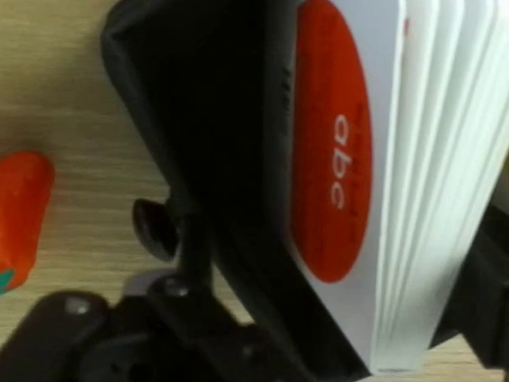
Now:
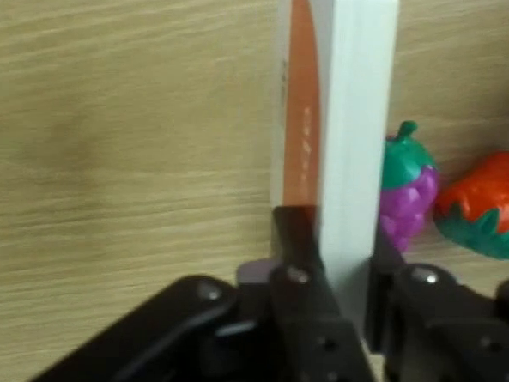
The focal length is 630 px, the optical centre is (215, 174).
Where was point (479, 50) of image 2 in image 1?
[1, 8]
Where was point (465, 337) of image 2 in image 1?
on the gripper
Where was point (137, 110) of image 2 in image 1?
out of view
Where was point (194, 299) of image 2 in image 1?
on the gripper
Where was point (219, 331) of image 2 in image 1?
on the gripper
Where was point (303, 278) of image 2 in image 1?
on the gripper
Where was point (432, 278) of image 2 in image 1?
on the gripper
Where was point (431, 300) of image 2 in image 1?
on the gripper
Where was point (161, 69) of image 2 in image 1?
out of view
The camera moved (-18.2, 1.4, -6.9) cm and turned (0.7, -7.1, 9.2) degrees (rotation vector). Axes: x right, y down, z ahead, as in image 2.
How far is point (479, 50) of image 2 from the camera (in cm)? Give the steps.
In image 1: (1, 8)
Lens distortion: small
Corrected for the turn = (1, 8) rotated by (-0.7, 7.1, -9.2) degrees = (63, 51)
Disparity in x = 63 - 479 = -416 px
Pixels from centre = 63 - 215 = -152 px
Depth = (focal length × move right - pixels from centre × move ahead) / disparity = (630 × (-18.2) - (-152) × (-6.9)) / (-416) = (-11466 - 1048.8) / (-416) = -12514.8 / (-416) = 30.1 cm
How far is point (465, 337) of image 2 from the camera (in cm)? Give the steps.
In image 1: it moves with the camera, so can't triangulate
Depth by eye ≈ 10.0 cm
